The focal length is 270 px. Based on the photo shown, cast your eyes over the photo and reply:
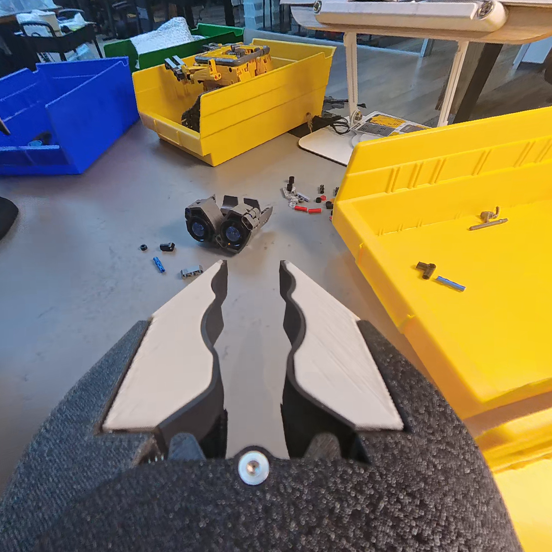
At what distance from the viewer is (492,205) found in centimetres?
33.2

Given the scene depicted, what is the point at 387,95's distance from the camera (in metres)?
2.598

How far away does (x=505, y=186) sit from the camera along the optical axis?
318 millimetres

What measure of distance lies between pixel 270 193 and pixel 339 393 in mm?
353

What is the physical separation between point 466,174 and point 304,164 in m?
0.219

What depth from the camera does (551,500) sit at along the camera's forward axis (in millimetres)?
159

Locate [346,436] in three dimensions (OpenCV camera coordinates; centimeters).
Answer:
(1.6, 3.7, 6.3)

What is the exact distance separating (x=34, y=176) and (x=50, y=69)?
0.291 metres

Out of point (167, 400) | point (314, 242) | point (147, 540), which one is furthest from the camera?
point (314, 242)

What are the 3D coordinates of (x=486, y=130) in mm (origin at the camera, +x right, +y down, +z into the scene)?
(188, -130, 270)

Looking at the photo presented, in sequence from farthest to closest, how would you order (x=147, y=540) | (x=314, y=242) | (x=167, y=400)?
1. (x=314, y=242)
2. (x=167, y=400)
3. (x=147, y=540)

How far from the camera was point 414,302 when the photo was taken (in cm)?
19.7

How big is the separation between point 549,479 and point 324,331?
0.627 feet

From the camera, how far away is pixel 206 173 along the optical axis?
0.436 m

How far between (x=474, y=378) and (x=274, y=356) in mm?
131

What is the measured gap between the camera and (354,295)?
266 millimetres

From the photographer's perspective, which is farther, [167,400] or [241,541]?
[167,400]

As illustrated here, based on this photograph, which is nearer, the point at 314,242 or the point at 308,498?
the point at 308,498

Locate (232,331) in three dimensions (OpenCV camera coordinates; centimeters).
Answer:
(-4.1, 5.0, 24.3)

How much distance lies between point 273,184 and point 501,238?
27.5 centimetres

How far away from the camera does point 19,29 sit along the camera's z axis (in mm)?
2007

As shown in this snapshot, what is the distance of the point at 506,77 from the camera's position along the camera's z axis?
2674 mm
